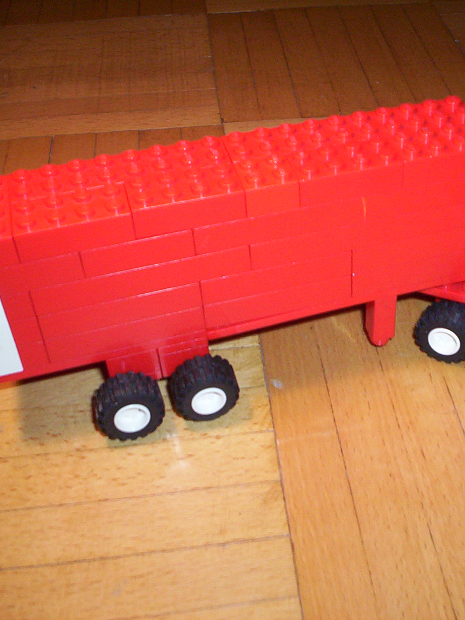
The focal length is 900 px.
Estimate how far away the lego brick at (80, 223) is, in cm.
25.1
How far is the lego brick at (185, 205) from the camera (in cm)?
26.3
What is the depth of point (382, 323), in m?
0.305
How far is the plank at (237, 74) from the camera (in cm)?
50.6
